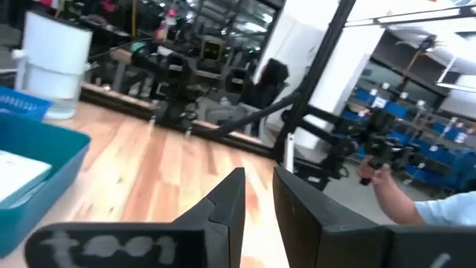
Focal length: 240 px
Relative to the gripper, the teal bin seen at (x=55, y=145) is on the left.
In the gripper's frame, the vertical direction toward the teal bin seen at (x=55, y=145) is down.
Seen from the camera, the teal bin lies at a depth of 35cm.
